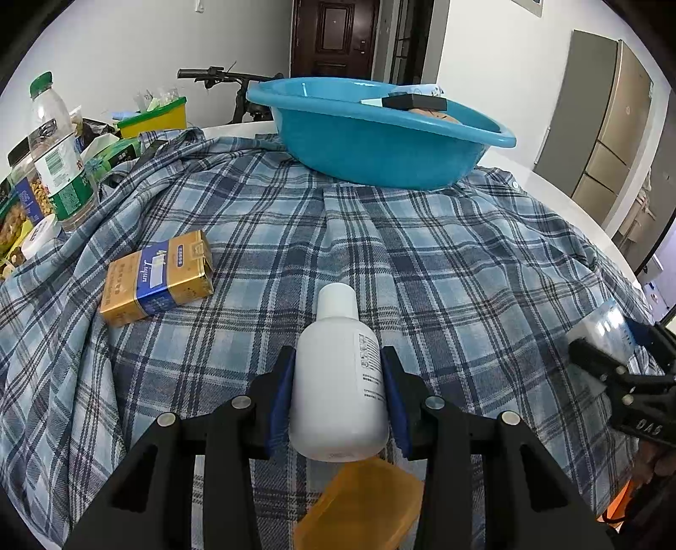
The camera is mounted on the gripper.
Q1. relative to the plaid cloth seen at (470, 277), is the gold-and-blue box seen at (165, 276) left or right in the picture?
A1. Left.

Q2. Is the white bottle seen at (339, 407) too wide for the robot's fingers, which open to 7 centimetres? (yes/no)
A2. No.

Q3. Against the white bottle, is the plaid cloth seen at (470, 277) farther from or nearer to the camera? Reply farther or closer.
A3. Farther.

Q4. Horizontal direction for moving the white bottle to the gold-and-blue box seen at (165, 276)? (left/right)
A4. Left.

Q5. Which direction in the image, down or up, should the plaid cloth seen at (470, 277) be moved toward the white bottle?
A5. Down.

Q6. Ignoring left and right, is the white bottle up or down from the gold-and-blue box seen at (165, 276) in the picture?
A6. Down.

